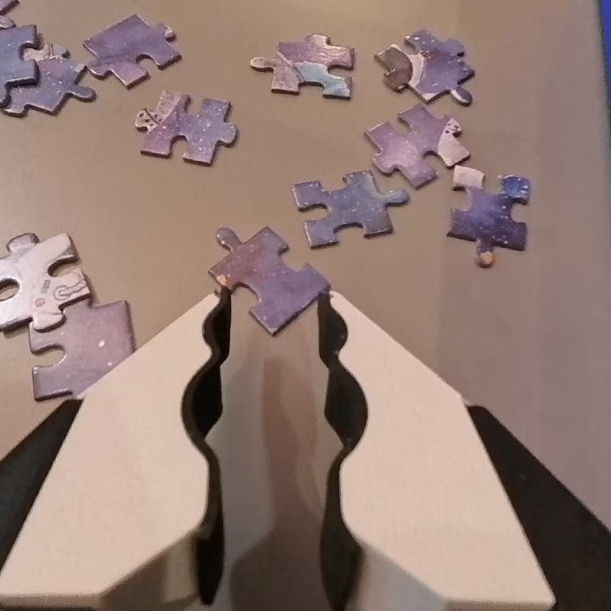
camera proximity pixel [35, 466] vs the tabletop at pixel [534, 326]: pixel [35, 466]
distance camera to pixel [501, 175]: 206 mm
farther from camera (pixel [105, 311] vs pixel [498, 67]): pixel [498, 67]
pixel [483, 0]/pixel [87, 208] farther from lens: pixel [483, 0]
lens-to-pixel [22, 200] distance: 188 mm
